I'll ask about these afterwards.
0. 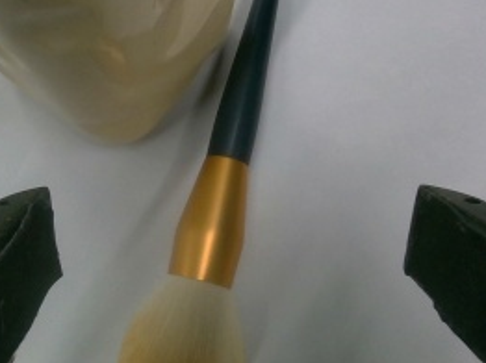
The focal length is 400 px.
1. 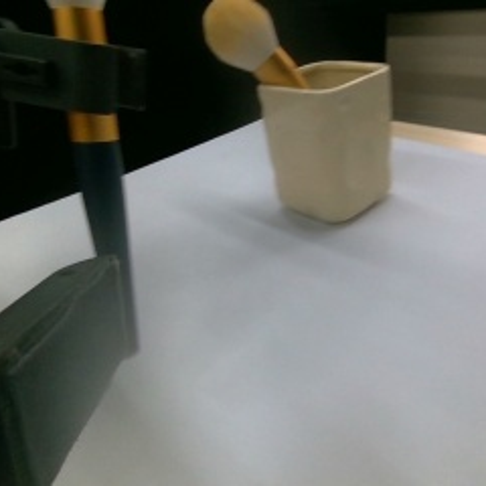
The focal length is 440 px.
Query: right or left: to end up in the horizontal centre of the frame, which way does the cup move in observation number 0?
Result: right
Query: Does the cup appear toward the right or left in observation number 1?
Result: right
